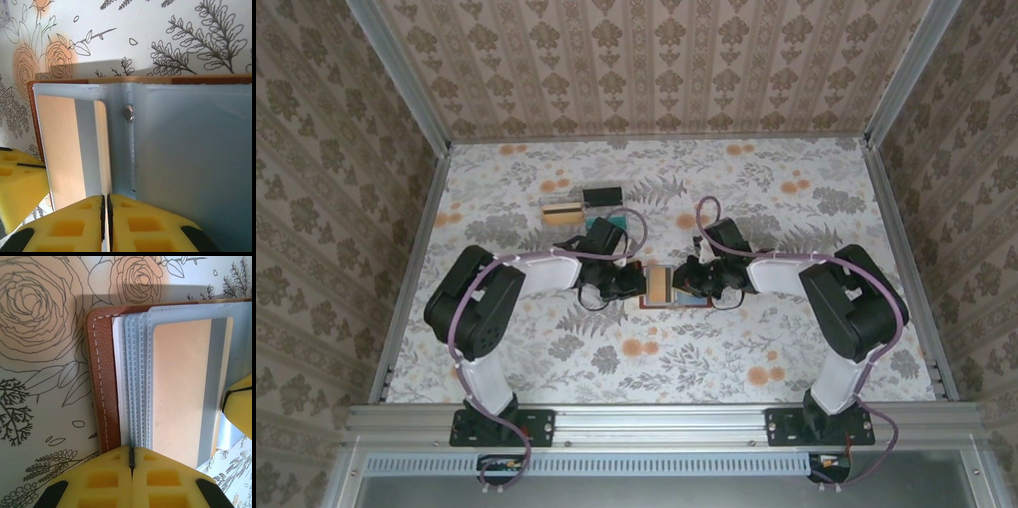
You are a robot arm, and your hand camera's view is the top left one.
To aim straight at the small stud located at [129, 111], how far up or down in the gripper's own frame should the gripper travel, in millimeters?
42 up
Work out how far the small stud located at [129, 111] is from the camera's viewpoint. In millimeters, please.
82
what's the side-to-side gap from the fingers to the small stud located at [129, 111]
In millimeters, please.
9 right
